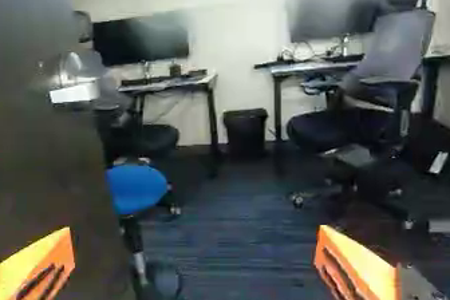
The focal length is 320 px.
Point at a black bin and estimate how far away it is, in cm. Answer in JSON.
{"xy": [247, 123], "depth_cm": 264.0}
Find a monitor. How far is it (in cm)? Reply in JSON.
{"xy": [157, 36], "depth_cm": 260.2}
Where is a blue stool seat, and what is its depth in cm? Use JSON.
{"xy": [139, 186], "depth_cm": 114.6}
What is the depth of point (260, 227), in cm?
178.0
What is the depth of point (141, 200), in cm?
108.0
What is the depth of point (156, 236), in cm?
182.9
